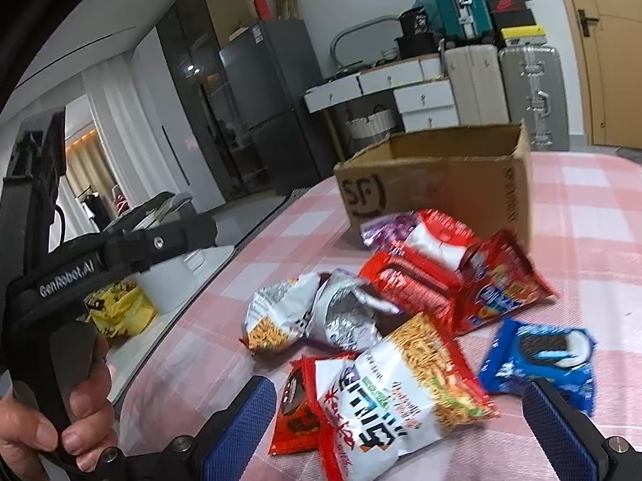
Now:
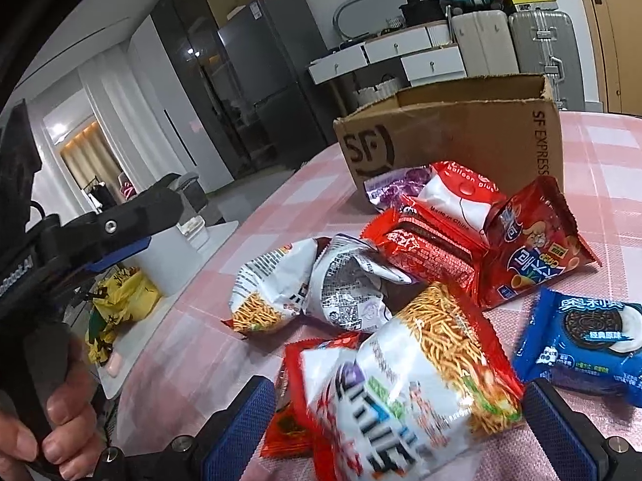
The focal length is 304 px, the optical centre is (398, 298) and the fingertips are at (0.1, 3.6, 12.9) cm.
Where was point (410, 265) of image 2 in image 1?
[398, 299]
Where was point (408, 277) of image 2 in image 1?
[396, 308]
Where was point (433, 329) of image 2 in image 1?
[412, 345]
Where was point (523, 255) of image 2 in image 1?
[488, 291]
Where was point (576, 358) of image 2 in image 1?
[528, 371]
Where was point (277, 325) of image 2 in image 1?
[284, 345]
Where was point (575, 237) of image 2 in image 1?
[533, 276]
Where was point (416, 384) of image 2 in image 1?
[397, 383]
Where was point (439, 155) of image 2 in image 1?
[424, 203]
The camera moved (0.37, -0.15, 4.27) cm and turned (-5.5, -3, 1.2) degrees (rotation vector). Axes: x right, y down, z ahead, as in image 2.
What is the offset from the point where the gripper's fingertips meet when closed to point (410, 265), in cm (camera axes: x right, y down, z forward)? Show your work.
Match in image 1: (398, 299)
Lens distortion: small
Corrected for the turn = (398, 299) rotated by (5.5, 3, -1.2) degrees = (414, 270)
Disparity in y = 270 - 265 = 5 px, too small to triangulate
Estimated depth ≈ 17.8 cm
Right of the camera = (x - centre x) * depth / focal length = (410 - 398) * 17.8 / 304 = 0.7 cm
Down from the camera = (y - centre y) * depth / focal length = (265 - 298) * 17.8 / 304 = -1.9 cm
From the fingertips = (right, down, depth) - fingertips = (0.7, -1.9, 17.8) - (0.1, 3.6, 12.9) = (0.6, -5.5, 4.9) cm
If I closed now, would that point be between the fingertips? no
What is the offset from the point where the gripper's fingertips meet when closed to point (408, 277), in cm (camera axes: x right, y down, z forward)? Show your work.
Match in image 1: (396, 308)
Lens distortion: small
Corrected for the turn = (396, 308) rotated by (5.5, 3, -1.2) degrees = (412, 279)
Disparity in x = 412 - 408 = 4 px, too small to triangulate
Estimated depth ≈ 18.0 cm
Right of the camera = (x - centre x) * depth / focal length = (408 - 398) * 18.0 / 304 = 0.6 cm
Down from the camera = (y - centre y) * depth / focal length = (277 - 298) * 18.0 / 304 = -1.2 cm
From the fingertips = (right, down, depth) - fingertips = (0.6, -1.2, 18.0) - (0.1, 3.6, 12.9) = (0.5, -4.8, 5.1) cm
If I closed now, would that point be between the fingertips? no
